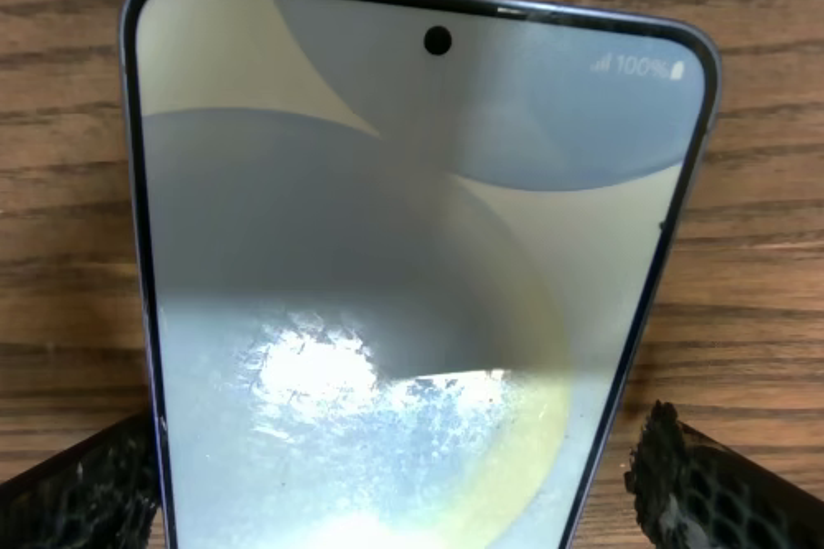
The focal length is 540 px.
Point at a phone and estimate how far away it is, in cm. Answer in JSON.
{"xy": [414, 150], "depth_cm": 7.4}
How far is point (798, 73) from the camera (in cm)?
7.6
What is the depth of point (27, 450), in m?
0.09
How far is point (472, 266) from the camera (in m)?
0.08
